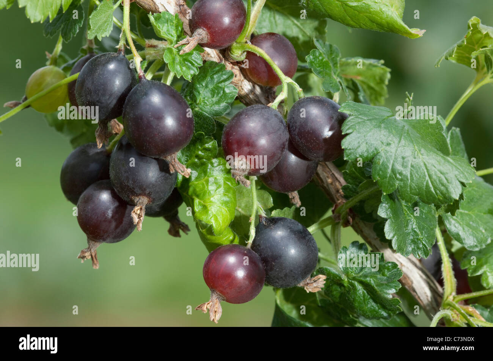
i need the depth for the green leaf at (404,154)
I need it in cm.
The camera is 14.3 cm from the green leaf at (404,154).
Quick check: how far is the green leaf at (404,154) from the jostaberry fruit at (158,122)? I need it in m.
I get 0.052 m.
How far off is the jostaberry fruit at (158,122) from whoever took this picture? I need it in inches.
5.1 in.
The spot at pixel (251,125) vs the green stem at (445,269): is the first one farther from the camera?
no
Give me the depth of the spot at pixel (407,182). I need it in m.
It's roughly 0.144 m from the lens.
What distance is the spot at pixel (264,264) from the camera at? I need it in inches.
5.8 in or so.
